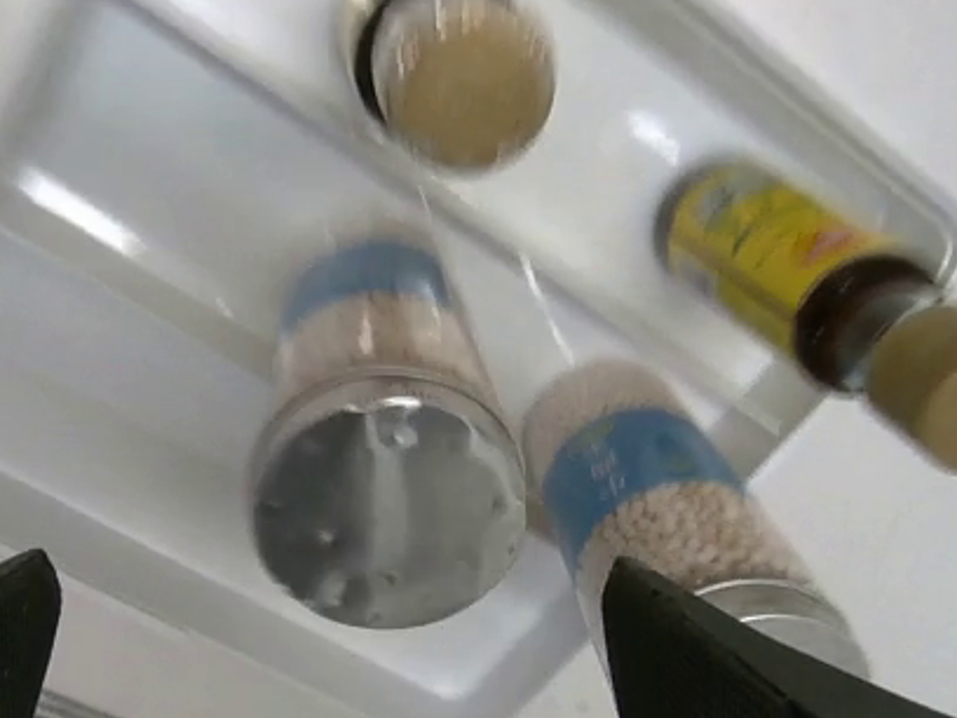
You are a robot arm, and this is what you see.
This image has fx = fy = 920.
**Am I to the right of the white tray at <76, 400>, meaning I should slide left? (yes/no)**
yes

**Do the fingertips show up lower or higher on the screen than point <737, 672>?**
higher

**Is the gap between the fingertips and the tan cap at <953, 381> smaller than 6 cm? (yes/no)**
no

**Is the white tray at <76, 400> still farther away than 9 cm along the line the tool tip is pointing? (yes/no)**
yes

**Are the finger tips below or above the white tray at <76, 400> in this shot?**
below

